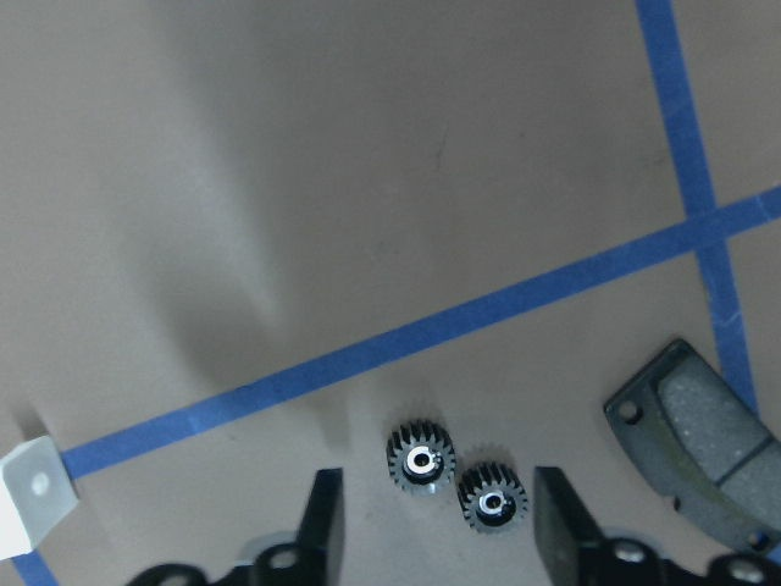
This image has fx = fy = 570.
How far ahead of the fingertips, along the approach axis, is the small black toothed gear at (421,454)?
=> Approximately 0.021 metres.
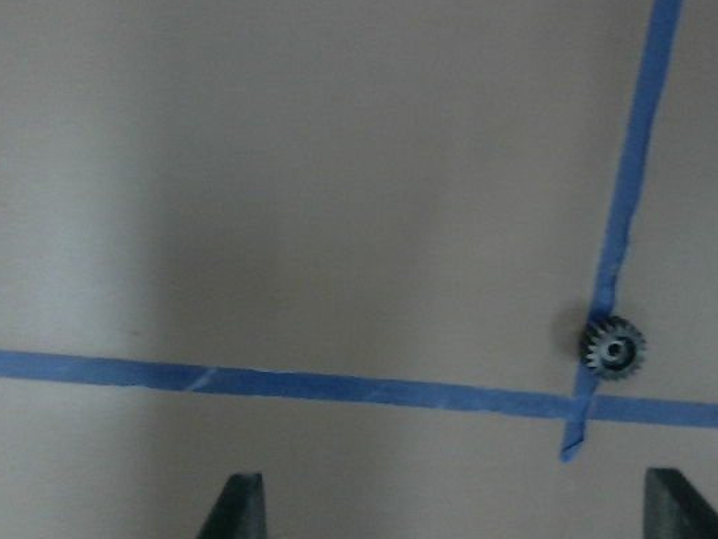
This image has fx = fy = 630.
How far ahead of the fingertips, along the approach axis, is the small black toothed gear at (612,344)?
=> Approximately 0.070 metres.
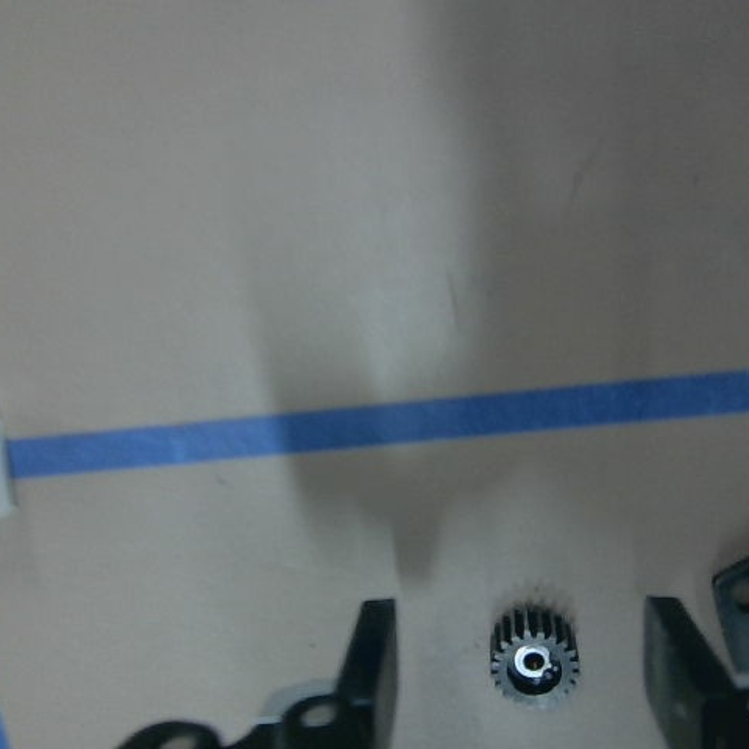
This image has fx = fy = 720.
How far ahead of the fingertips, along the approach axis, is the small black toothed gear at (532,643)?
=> Approximately 0.013 metres.
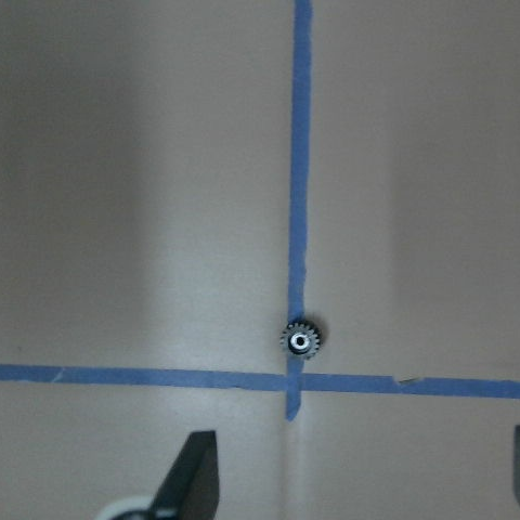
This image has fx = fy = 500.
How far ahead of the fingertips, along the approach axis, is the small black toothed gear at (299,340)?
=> Approximately 0.118 metres.
